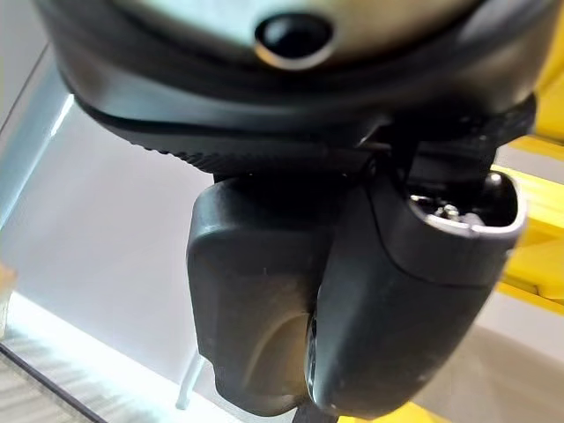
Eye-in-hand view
Quick check: how far is point (x=241, y=266) from point (x=512, y=203)? Measure in inches. Just the number.
Answer:
2.8
Quick check: how far is point (x=152, y=40) from point (x=351, y=152)? Measure in inches. Just the number.
Answer:
1.8
Quick check: how far is point (x=294, y=339) from point (x=267, y=242)? Measure in inches. Just the number.
Answer:
1.9
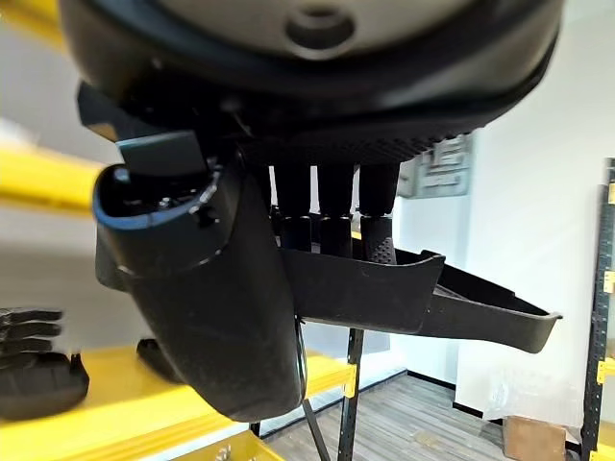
Quick check: how far is point (x=275, y=403) from point (x=359, y=272)? Measure in inches. Just the number.
Answer:
1.6
Quick check: how far is point (x=224, y=330) from point (x=156, y=210)? Measure in inches. Just the number.
Answer:
1.1
Quick check: how far is point (x=114, y=113) from point (x=380, y=45)? Measure in inches. Just the number.
Answer:
1.9
